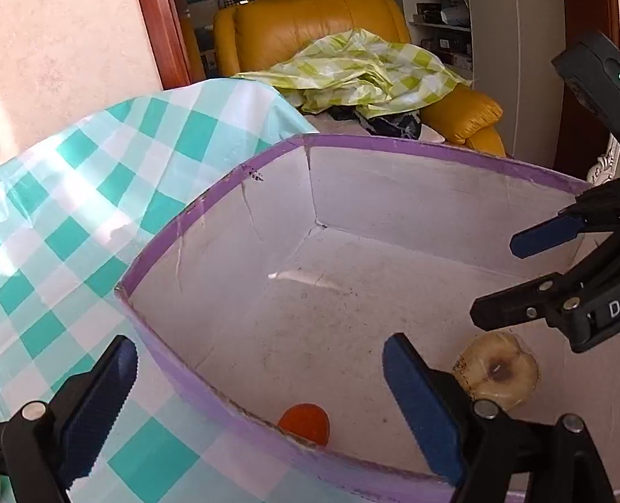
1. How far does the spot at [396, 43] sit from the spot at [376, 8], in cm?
about 24.3 centimetres
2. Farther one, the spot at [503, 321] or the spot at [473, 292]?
the spot at [473, 292]
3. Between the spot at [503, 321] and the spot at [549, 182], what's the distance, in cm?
about 16.3 centimetres
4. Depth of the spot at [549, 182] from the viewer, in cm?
about 23.4 centimetres
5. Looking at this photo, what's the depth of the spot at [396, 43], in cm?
about 111.6 centimetres
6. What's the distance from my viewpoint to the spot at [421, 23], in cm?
about 231.4 centimetres
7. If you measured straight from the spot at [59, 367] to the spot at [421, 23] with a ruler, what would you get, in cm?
about 311.4 centimetres
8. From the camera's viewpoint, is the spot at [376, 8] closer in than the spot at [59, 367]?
no
